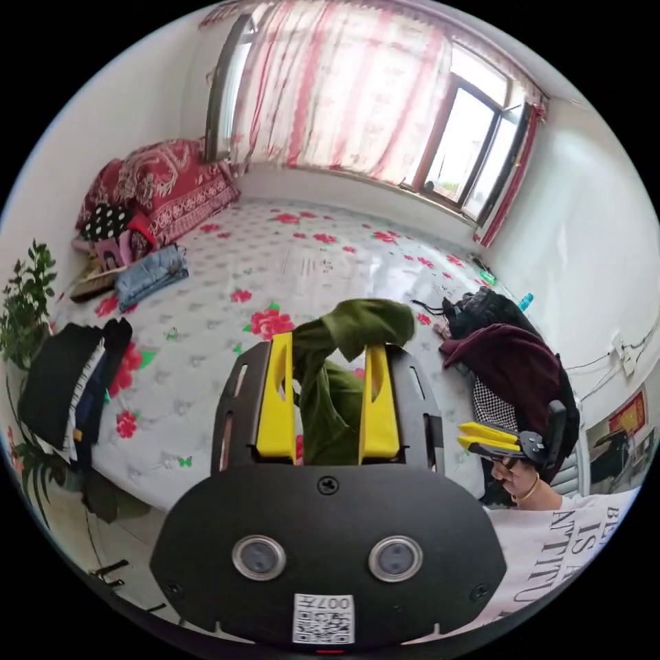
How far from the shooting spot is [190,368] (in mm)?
464

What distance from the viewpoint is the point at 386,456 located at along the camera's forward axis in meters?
0.060

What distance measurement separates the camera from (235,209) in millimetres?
1316

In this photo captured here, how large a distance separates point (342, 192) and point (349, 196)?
0.076 meters

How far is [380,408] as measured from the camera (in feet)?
0.247

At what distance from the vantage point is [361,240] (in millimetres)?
1301

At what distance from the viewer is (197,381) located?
1.472ft

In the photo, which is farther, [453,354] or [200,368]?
[453,354]

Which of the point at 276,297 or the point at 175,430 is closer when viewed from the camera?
the point at 175,430

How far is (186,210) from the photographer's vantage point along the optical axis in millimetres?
903

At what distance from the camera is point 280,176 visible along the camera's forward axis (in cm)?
133.9

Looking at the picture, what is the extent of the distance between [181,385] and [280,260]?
0.723 metres

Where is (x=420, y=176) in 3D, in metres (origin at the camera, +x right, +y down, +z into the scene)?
(0.915, -1.661, 1.494)

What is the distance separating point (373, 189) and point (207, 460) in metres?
2.078

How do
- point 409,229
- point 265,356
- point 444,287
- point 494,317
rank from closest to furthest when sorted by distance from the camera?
point 265,356, point 494,317, point 444,287, point 409,229

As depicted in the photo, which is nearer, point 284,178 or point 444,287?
point 444,287

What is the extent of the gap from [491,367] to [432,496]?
29.72 inches

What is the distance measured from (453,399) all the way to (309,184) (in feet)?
6.224

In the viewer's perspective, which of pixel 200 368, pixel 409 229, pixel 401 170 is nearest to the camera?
pixel 200 368

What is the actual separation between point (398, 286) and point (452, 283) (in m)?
0.580

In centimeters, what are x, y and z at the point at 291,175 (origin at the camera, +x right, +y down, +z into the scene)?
(-36.5, -140.3, 134.3)

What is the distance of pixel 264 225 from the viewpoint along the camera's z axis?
1165mm

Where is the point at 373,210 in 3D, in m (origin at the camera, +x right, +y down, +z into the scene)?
(0.392, -1.205, 1.630)
